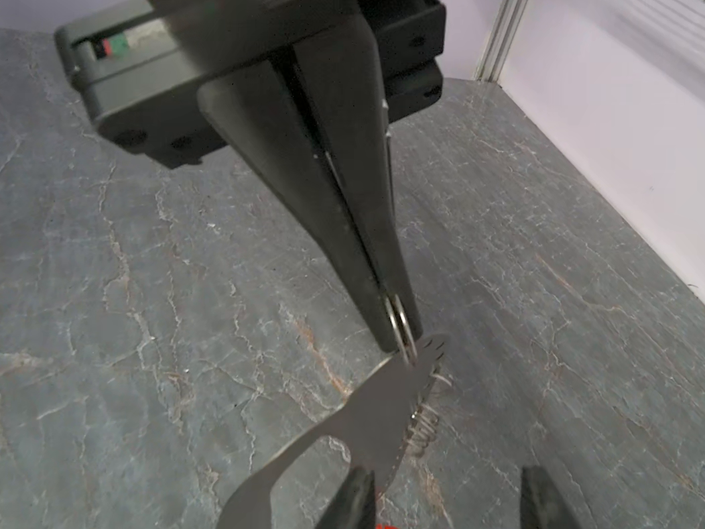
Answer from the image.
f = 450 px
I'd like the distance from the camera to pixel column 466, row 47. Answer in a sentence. The z-distance from the camera to pixel column 466, row 47 is 31.0 inches.
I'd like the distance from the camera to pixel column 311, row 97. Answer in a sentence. The z-distance from the camera to pixel column 311, row 97 is 4.6 inches.
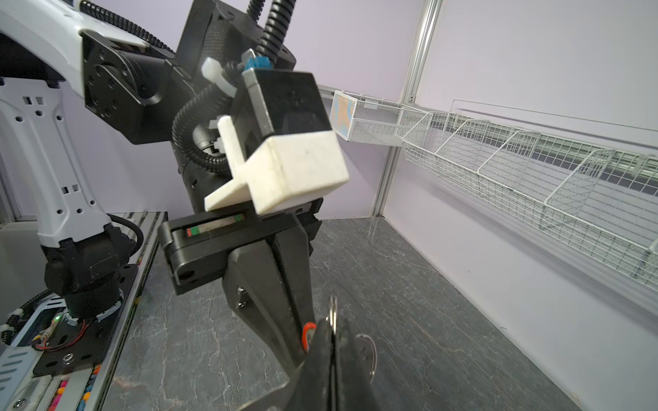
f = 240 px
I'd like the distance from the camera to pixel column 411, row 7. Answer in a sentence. The z-distance from the camera to pixel column 411, row 7 is 27.0 inches.
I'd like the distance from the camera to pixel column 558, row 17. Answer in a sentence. The z-distance from the camera to pixel column 558, row 17 is 17.5 inches.
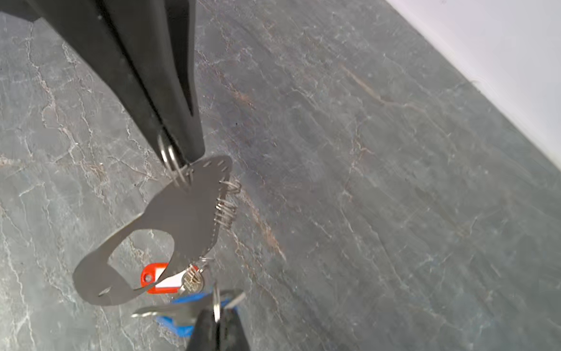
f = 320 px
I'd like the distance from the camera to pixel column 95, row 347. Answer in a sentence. The z-distance from the camera to pixel column 95, row 347 is 8.7 inches.
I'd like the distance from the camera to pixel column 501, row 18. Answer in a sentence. The z-distance from the camera to pixel column 501, row 18 is 20.6 inches.
